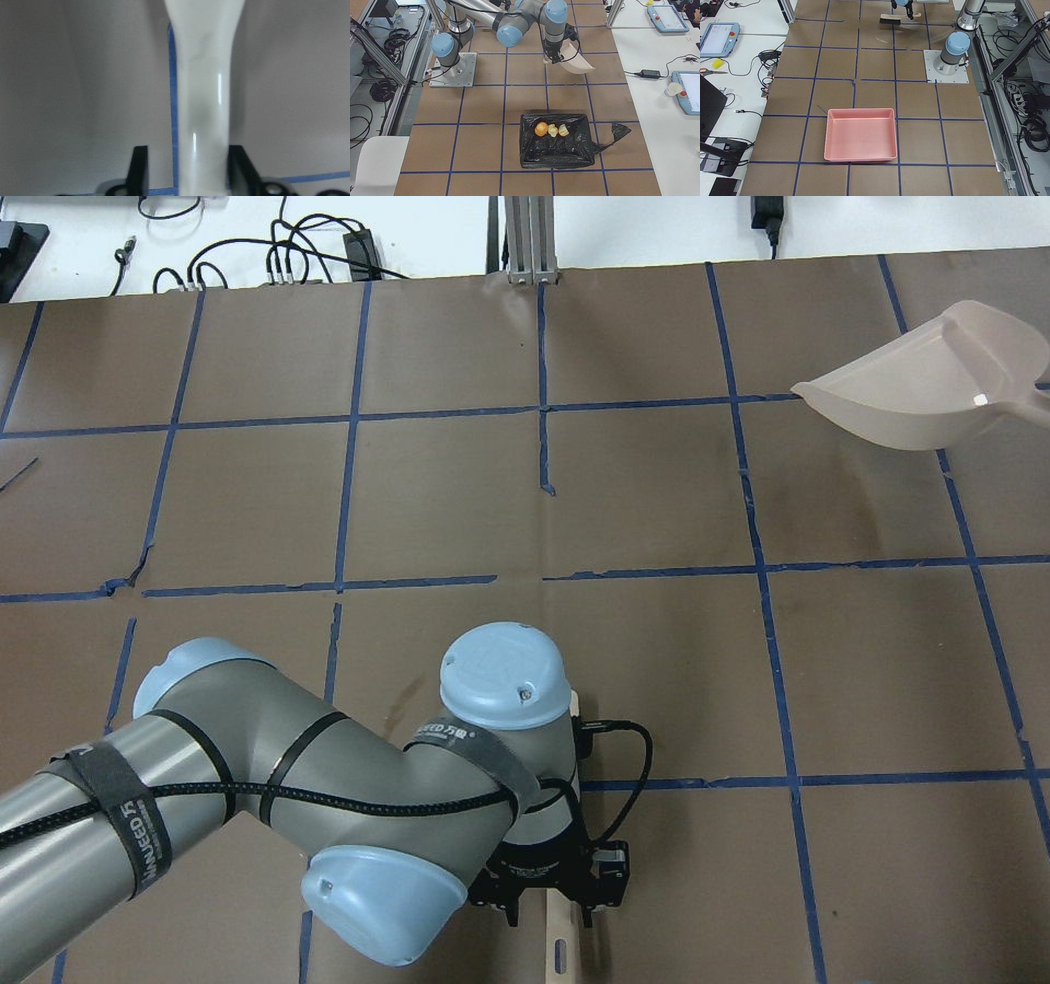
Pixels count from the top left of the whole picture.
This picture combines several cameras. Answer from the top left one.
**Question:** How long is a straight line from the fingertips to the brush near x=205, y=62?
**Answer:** That's about 0.056 metres.

